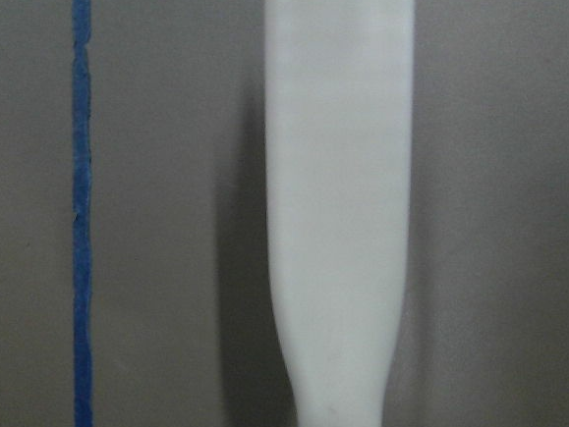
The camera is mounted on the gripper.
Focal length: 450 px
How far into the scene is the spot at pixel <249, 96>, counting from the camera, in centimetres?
23.1 cm.
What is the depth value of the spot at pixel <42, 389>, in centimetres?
24.0 cm.
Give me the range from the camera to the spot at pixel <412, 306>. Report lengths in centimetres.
23.0 cm.
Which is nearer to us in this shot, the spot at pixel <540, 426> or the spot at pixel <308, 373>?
The spot at pixel <308, 373>.
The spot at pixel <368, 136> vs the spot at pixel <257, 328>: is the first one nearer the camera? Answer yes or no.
Yes.
